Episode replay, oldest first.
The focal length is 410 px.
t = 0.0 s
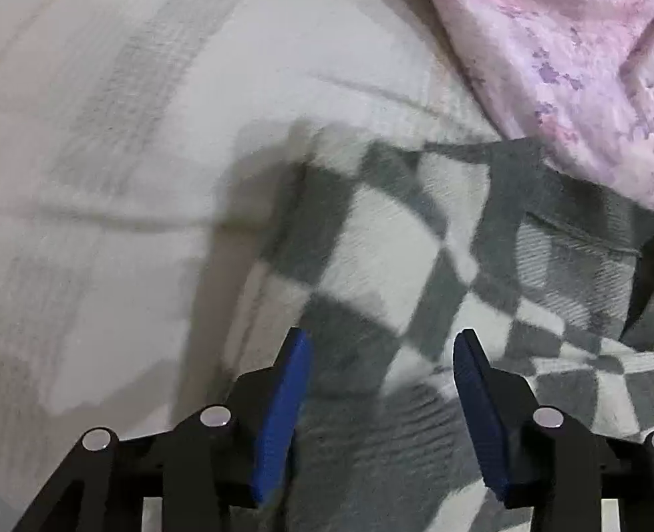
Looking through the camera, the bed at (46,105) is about 7in away.
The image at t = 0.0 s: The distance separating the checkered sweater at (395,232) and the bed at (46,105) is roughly 9in.
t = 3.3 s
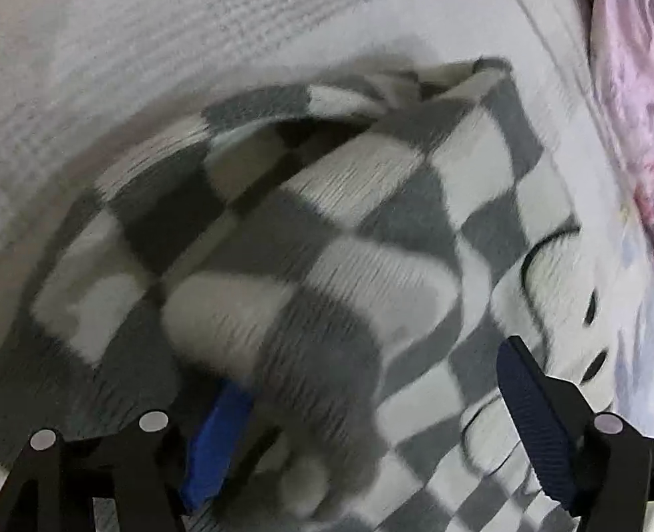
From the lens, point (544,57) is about 14in away.
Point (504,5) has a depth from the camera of 13in.
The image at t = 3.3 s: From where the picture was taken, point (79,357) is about 5in away.
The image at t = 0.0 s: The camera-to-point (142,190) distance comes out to 8in.
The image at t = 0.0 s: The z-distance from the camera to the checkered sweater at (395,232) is 6in.
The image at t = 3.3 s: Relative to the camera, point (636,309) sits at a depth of 22in.
